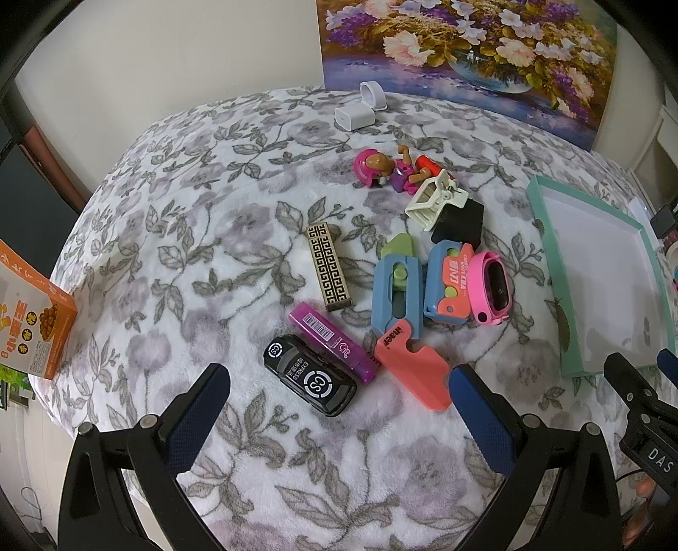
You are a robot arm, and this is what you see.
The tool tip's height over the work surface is 6 centimeters.
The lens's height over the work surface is 20 centimeters.
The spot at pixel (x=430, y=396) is 2 centimeters above the work surface.
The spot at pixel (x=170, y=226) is 0 centimeters above the work surface.
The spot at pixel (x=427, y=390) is 2 centimeters above the work surface.
